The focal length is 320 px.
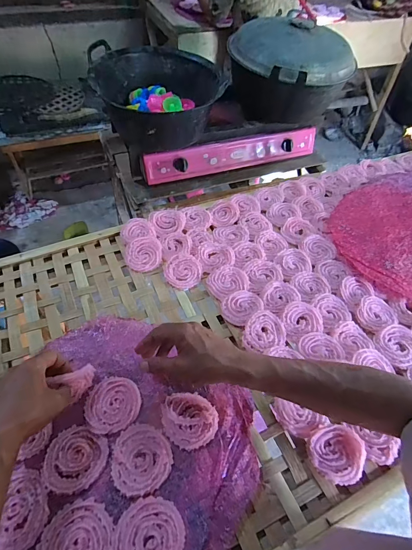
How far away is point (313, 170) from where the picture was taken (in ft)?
4.147

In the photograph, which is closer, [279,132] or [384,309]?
[384,309]

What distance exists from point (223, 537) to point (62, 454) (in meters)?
0.217

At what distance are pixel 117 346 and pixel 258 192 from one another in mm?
486

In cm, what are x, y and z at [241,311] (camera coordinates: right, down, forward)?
(6.3, 6.5, 56.7)

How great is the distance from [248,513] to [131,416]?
0.615ft

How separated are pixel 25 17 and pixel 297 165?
1533mm

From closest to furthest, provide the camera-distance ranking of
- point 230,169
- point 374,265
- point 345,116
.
1. point 374,265
2. point 230,169
3. point 345,116

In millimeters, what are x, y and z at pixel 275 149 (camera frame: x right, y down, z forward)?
(264, -476, 1212)

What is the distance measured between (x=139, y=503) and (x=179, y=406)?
118 mm

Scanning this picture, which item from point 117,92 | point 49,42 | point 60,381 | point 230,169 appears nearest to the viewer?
point 60,381

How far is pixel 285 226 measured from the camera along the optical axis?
2.314ft

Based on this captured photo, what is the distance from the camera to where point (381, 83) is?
6.426 ft

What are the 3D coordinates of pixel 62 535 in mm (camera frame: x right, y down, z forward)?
(-158, 286, 352)

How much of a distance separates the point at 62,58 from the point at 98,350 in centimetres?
187.5

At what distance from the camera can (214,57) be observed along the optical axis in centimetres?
149.3

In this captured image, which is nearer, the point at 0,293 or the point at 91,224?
the point at 0,293

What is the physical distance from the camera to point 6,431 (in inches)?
12.73

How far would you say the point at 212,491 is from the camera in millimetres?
390

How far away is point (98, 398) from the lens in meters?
0.452

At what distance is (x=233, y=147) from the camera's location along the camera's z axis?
1.136 meters

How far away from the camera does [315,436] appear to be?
0.435 m

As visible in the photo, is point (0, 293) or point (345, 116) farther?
point (345, 116)
